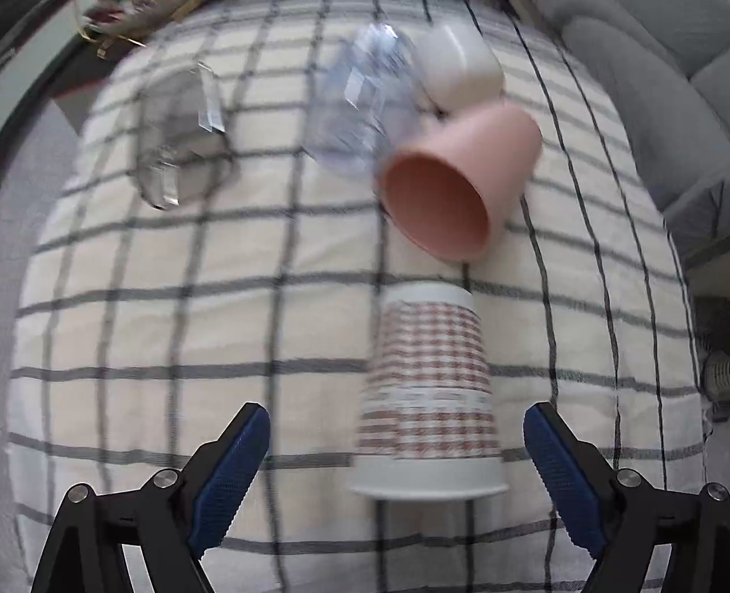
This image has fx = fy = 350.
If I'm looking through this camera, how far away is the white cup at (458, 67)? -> 22.4 centimeters
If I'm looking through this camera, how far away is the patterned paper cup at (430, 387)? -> 13.6 centimeters
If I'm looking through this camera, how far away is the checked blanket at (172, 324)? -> 19.6 centimeters
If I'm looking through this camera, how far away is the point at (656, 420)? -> 19.5 centimeters
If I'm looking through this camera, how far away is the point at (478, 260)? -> 22.5 centimeters
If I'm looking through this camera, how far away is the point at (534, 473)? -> 18.2 centimeters
